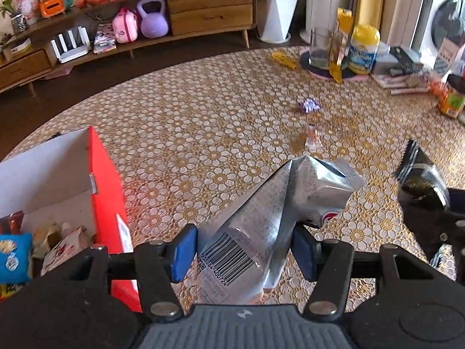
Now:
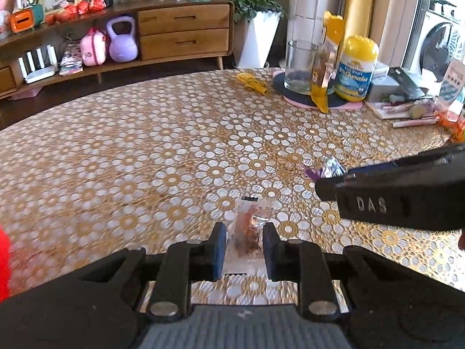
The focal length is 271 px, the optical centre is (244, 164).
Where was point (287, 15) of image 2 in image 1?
out of view
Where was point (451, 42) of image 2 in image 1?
[463, 15]
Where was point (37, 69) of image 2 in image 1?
[70, 49]
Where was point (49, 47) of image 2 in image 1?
[80, 28]
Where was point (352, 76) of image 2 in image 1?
[359, 55]
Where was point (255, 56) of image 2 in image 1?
[277, 28]
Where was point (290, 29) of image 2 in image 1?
[309, 3]
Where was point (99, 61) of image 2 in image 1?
[132, 38]
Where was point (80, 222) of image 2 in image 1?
[178, 159]
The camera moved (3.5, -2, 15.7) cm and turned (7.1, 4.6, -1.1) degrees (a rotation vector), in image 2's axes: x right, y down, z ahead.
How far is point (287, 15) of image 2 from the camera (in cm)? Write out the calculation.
Same point in image 1: out of view, so can't triangulate
Estimated depth ≈ 156.2 cm
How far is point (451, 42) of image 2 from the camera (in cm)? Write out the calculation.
Same point in image 1: (463, 15)
Lens distortion: too large to triangulate
Estimated depth ≈ 140.4 cm
